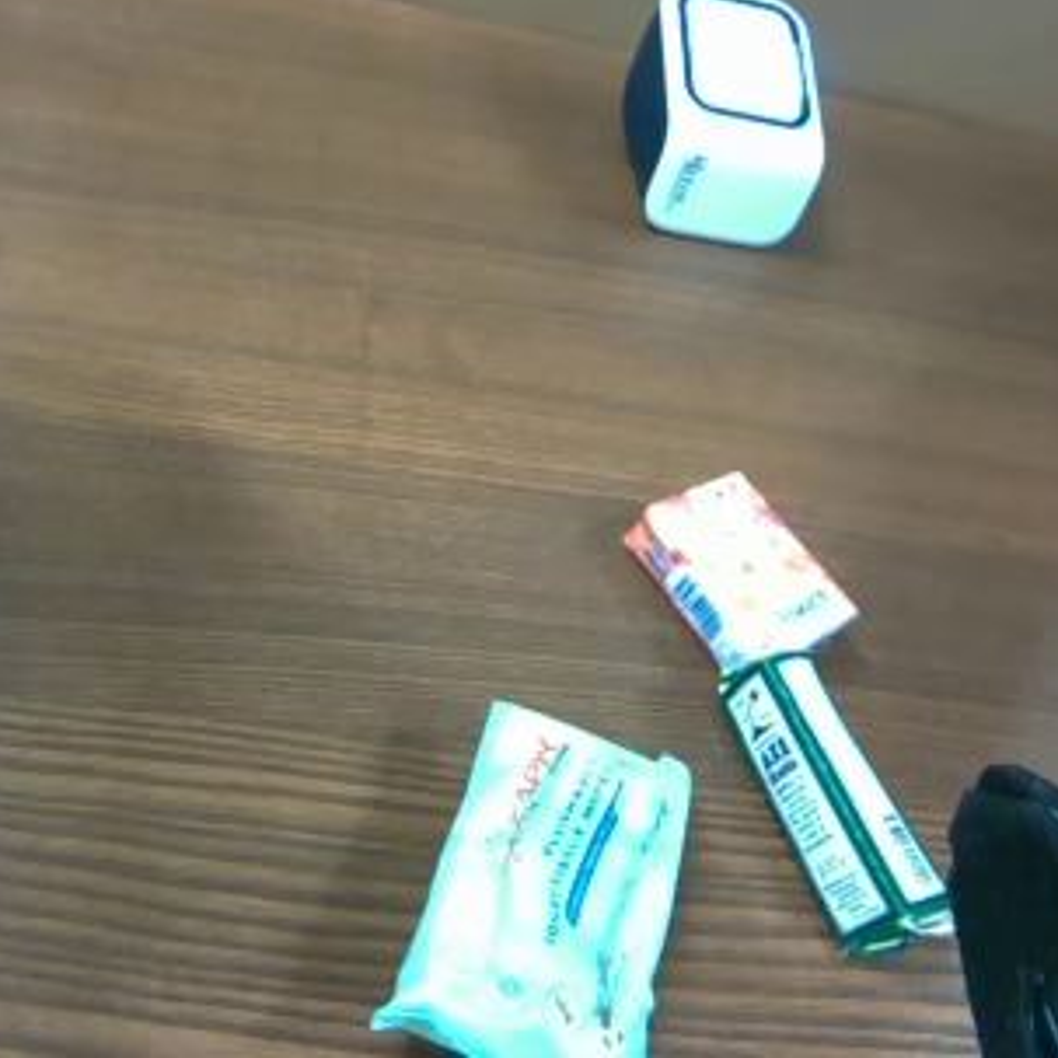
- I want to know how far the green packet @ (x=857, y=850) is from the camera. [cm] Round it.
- About 36 centimeters.
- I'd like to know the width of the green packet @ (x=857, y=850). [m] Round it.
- About 0.04 meters.
